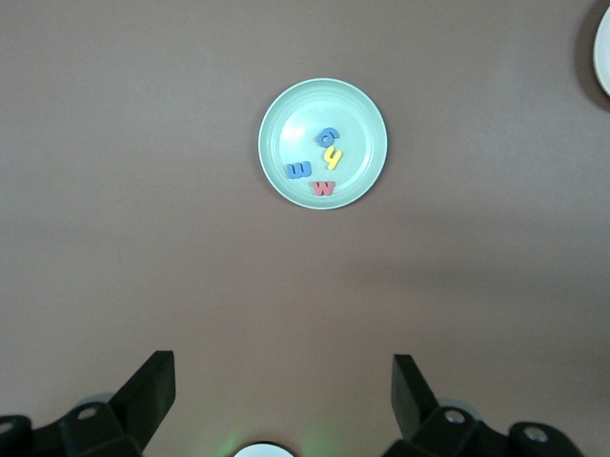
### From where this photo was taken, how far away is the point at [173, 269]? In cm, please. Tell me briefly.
Measured from the camera, the point at [173, 269] is 65.2 cm away.

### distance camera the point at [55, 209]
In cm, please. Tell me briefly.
The point at [55, 209] has a depth from the camera of 63.9 cm.

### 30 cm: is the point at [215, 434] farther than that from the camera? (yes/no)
Yes.

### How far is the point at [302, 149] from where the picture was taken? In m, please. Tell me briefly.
The point at [302, 149] has a depth from the camera of 0.595 m.

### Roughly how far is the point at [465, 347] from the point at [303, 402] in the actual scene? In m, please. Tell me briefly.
The point at [465, 347] and the point at [303, 402] sit about 0.314 m from each other.

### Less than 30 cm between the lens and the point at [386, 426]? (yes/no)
No.

